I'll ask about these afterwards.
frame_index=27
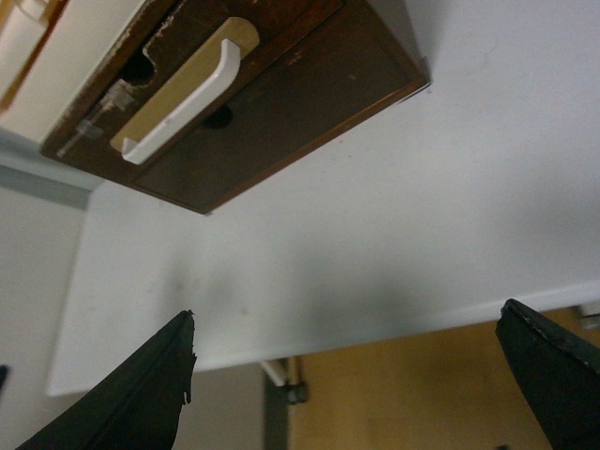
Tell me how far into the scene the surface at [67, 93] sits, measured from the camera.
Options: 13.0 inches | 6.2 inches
13.0 inches
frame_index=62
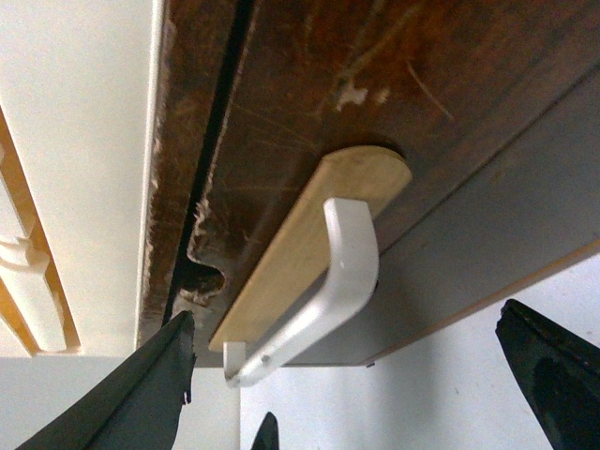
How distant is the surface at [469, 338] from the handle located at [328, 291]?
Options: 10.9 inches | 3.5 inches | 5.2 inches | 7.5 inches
7.5 inches
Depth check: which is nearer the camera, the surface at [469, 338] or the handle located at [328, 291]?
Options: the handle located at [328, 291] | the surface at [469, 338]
the handle located at [328, 291]
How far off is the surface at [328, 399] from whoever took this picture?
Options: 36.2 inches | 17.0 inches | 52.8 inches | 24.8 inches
17.0 inches
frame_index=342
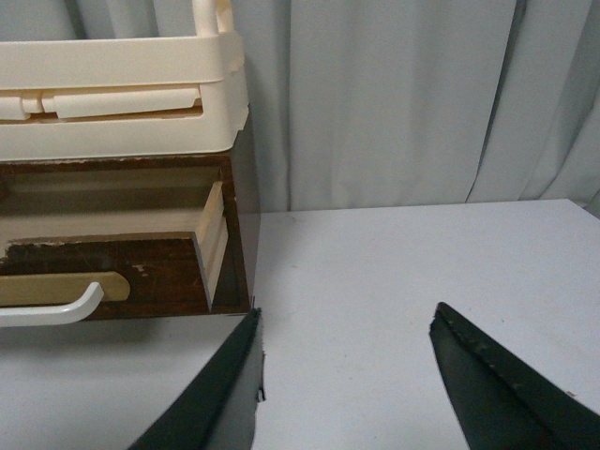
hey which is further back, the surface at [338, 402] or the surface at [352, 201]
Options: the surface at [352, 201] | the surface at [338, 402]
the surface at [352, 201]
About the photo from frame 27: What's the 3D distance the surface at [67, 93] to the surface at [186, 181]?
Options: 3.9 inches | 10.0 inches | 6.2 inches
6.2 inches
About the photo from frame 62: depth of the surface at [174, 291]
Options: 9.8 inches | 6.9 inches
6.9 inches
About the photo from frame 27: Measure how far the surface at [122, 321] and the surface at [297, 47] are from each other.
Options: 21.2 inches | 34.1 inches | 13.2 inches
21.2 inches
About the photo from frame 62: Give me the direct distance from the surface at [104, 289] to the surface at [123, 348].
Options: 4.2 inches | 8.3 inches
4.2 inches
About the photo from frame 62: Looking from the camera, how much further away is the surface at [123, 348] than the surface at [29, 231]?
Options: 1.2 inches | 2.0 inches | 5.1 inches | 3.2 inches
5.1 inches
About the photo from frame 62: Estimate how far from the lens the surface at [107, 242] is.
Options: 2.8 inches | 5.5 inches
5.5 inches
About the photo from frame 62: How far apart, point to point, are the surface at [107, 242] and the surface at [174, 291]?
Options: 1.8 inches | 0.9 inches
1.8 inches
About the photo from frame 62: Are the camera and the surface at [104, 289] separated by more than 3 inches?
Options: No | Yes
Yes
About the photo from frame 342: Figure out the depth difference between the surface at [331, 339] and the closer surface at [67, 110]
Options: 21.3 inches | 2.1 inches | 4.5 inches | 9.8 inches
4.5 inches
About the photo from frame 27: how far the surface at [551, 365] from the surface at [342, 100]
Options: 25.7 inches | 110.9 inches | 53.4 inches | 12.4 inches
12.4 inches
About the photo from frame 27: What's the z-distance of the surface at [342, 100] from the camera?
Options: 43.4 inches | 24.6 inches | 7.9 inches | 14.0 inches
14.0 inches
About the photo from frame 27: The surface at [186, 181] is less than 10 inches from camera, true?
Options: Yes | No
No
